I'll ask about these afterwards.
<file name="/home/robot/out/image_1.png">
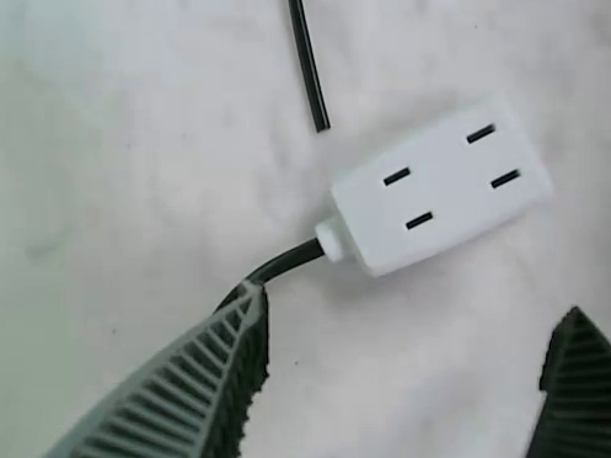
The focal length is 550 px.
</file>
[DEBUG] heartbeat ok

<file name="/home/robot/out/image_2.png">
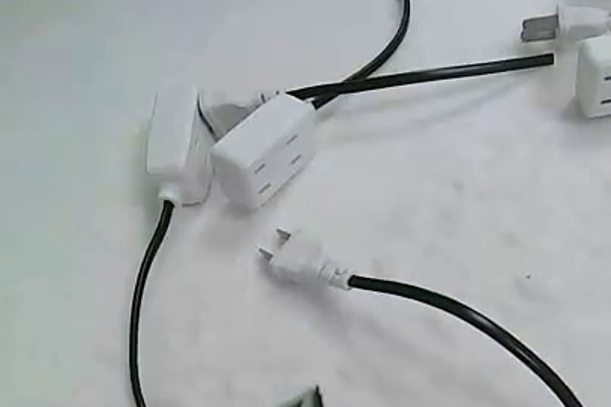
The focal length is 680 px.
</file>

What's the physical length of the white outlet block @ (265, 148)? 5.4 centimetres
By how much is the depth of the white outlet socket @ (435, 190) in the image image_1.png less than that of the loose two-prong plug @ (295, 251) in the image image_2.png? 15.7 centimetres
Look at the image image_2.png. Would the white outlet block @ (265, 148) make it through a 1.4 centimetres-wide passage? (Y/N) N
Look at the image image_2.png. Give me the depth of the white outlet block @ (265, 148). 29.3 centimetres
